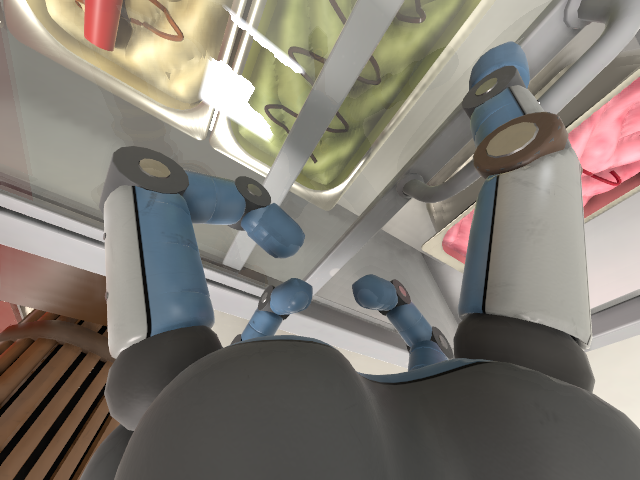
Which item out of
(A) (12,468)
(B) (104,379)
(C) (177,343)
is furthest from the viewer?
(B) (104,379)

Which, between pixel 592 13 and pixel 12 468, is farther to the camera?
pixel 12 468

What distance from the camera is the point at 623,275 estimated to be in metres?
0.321

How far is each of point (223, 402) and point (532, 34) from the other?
0.206m

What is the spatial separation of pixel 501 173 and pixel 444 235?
297 mm

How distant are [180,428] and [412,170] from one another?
0.601 ft

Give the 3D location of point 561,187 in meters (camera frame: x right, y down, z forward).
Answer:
(0.060, -0.013, 0.056)

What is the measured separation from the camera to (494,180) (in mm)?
66

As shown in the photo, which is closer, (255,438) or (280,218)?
(255,438)

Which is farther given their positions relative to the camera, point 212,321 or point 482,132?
point 482,132

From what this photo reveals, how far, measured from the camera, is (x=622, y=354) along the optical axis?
0.672 meters

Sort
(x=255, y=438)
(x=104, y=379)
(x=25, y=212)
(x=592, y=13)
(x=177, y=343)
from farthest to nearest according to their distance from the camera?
(x=104, y=379)
(x=25, y=212)
(x=592, y=13)
(x=177, y=343)
(x=255, y=438)

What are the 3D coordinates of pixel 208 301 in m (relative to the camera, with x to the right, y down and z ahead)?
(-0.031, 0.017, 0.063)

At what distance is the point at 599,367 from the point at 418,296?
0.752 metres

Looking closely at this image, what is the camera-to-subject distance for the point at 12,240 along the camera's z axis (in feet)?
0.676

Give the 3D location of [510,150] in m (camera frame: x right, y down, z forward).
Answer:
(0.057, -0.027, 0.067)

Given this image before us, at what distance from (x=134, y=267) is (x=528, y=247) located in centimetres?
9.3

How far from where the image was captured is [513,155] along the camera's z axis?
0.215 ft

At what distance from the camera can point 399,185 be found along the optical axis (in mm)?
174

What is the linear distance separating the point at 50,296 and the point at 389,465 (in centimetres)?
48.6

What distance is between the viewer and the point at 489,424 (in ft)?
0.116

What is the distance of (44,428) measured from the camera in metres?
0.395

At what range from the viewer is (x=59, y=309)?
1.103 feet
